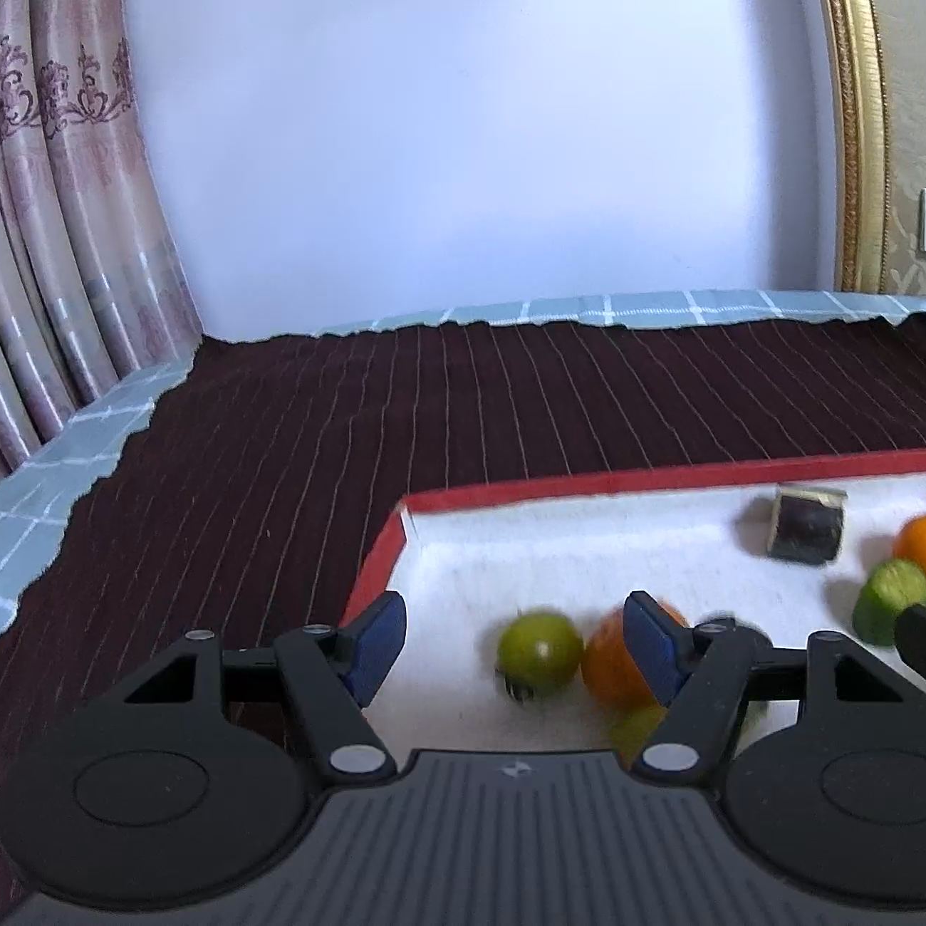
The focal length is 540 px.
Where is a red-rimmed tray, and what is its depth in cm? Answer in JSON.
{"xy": [664, 479], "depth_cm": 25.0}
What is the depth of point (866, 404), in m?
0.33
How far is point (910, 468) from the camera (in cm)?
23.3
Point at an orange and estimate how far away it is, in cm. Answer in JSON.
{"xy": [610, 670], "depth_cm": 17.3}
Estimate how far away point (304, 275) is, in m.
0.89
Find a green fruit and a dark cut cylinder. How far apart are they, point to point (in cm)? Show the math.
Green fruit: pixel (539, 650), depth ≈ 18.5 cm
Dark cut cylinder: pixel (806, 531), depth ≈ 21.3 cm
Gap in the image plane ≈ 12.7 cm
Depth gap = 21.3 − 18.5 = 2.8 cm
Total distance = √(gap in the image plane² + depth gap²) = √(12.7² + 2.8²) = 13.0 cm
